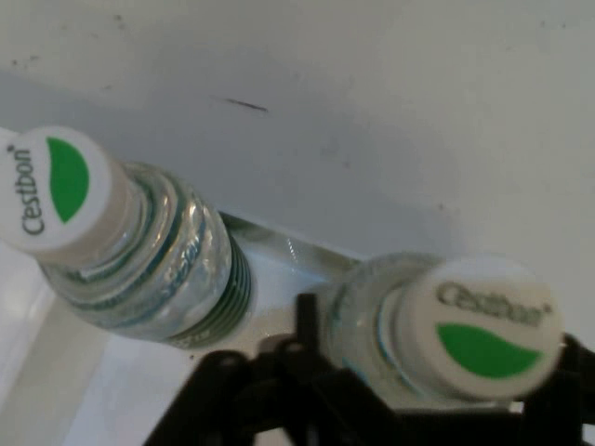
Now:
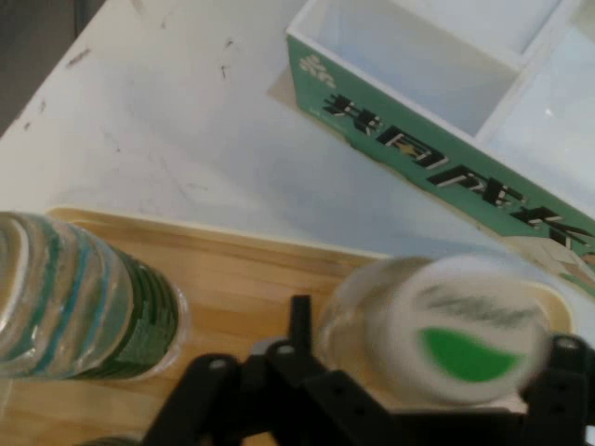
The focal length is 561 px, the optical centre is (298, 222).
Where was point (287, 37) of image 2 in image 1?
out of view
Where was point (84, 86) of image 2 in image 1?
out of view
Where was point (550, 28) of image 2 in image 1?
out of view
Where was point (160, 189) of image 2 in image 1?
out of view
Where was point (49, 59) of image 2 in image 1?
out of view
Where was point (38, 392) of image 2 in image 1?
out of view
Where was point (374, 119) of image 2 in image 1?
out of view
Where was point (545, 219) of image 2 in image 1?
out of view
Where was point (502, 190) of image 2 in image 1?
out of view
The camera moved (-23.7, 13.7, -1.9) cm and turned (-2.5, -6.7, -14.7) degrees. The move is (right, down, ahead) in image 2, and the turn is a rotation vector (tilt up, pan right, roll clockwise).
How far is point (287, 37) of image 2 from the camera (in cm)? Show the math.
Same point in image 1: out of view, so can't triangulate
Depth by eye: about 27.5 cm
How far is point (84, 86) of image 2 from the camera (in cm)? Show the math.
Same point in image 1: out of view, so can't triangulate
Depth by eye: about 37.4 cm
